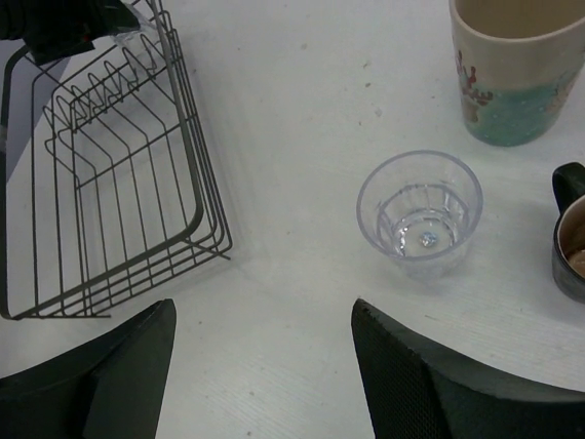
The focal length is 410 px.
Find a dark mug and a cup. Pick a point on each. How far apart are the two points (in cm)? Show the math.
Dark mug: at (570, 174), depth ≈ 27.2 cm
Cup: at (519, 48), depth ≈ 23.9 cm
Difference across the image ≈ 8.9 cm
Depth difference = 27.2 − 23.9 = 3.3 cm
Distance = √(difference across the image² + depth difference²) = √(8.9² + 3.3²) = 9.5 cm
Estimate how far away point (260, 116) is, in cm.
47.9
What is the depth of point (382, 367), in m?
0.11
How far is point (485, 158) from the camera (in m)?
0.35
